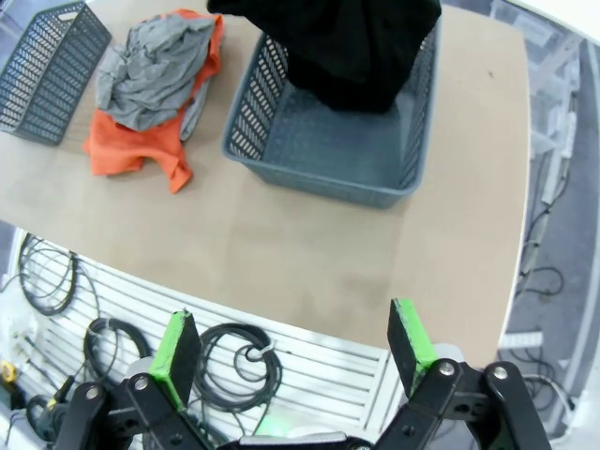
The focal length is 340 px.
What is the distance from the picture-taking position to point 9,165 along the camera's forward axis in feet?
1.943

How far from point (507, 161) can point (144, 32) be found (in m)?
0.609

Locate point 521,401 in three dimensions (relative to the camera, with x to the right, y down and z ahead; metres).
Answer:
(0.062, 0.047, 0.073)

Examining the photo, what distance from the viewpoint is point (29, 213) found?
55.9cm

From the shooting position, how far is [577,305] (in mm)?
1129

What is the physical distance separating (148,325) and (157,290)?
7.8 centimetres

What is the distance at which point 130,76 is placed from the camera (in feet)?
1.426

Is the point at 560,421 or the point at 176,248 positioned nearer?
the point at 176,248

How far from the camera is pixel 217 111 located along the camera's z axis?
51.3cm

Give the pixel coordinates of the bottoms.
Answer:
[356,42]

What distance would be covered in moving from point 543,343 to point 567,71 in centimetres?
135.5

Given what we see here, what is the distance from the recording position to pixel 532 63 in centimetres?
126.8

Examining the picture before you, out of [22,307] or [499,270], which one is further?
[22,307]

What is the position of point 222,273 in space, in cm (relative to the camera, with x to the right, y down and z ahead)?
(-11.1, 5.4, 47.9)

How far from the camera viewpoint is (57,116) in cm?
53.0

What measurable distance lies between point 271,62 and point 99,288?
0.591 meters

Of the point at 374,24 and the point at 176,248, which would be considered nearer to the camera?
the point at 374,24

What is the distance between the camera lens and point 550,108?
1242mm
